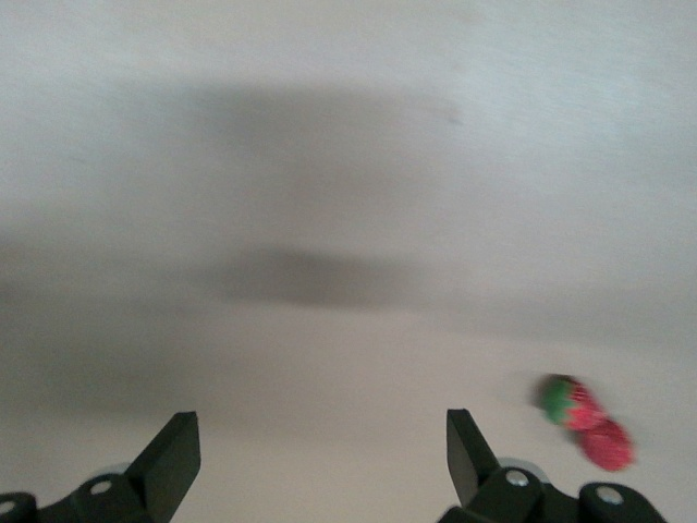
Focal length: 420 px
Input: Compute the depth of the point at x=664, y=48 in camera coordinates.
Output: The camera is 21.3 centimetres from the point at x=664, y=48.
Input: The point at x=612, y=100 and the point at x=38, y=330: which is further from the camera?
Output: The point at x=38, y=330 is farther.
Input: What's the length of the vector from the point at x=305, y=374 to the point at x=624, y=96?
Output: Straight line: 26.1 centimetres.
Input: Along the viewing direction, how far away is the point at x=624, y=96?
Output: That's 22.2 centimetres.
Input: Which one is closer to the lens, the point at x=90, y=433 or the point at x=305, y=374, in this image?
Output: It looks like the point at x=305, y=374 is nearer.
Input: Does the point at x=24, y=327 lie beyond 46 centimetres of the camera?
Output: no
